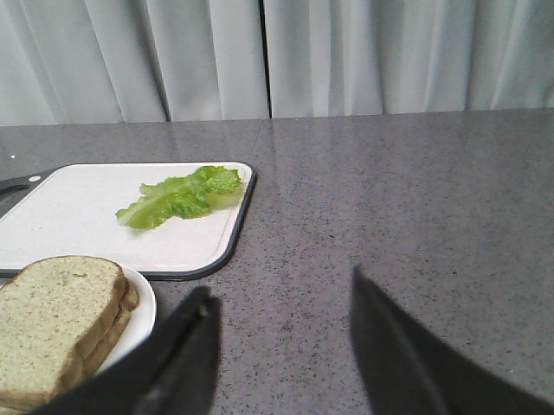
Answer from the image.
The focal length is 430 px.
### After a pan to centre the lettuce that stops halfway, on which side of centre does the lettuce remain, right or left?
left

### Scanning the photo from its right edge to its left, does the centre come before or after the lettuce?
before

